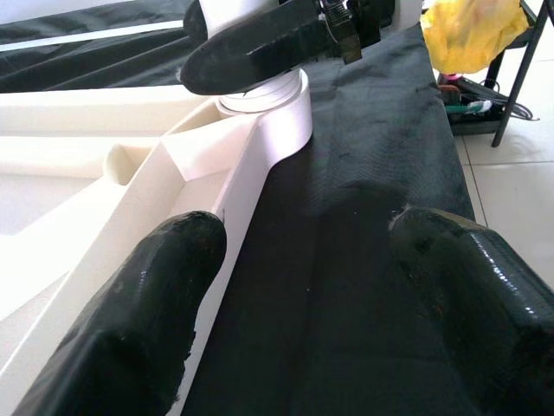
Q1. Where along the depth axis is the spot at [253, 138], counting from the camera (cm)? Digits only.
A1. 18.9

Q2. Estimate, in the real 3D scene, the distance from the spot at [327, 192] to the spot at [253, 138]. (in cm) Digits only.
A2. 5.2

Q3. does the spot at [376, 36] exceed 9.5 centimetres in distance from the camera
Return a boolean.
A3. true

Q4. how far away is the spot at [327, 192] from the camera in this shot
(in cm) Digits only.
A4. 20.1

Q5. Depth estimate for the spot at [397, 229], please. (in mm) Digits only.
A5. 99

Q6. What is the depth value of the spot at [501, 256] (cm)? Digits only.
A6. 6.6

